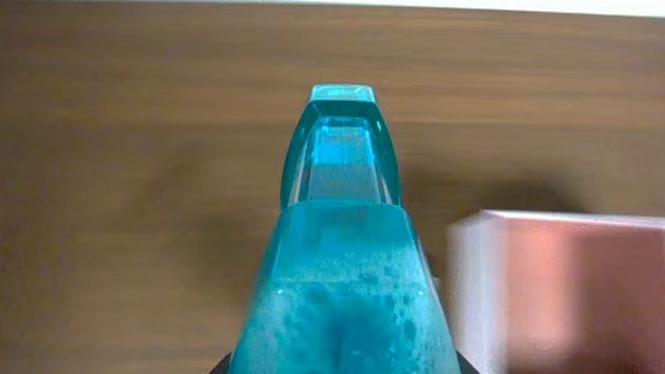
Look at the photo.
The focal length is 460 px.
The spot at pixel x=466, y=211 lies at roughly 508 mm from the camera.
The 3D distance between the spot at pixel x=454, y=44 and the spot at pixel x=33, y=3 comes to 482 mm.
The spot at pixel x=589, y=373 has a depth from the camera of 471 mm.
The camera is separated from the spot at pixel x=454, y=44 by 560 mm.
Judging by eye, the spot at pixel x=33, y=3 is 527 mm from the camera.
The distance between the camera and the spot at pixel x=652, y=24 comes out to 595 mm.
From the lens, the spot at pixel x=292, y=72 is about 533 mm away.
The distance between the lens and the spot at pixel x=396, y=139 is 522 mm.
